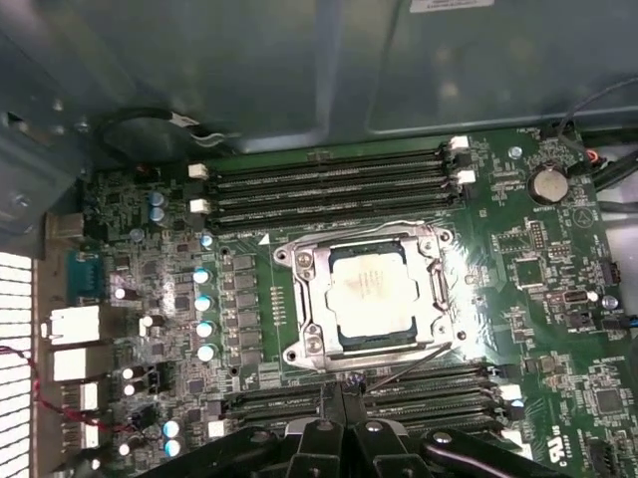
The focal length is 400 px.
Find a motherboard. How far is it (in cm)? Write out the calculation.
Position in the image: (260, 278)
Opposite edges: (100, 340), (619, 299)
Apparent span = sqrt((619 - 100)^2 + (340 - 299)^2) = 521 px
Physical span: about 28.7 cm
Depth = focal length * physical span / apparent span = 400 * 28.7 / 521 = 22.0 cm
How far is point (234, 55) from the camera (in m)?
0.16
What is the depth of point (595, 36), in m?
0.17
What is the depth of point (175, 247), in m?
0.23
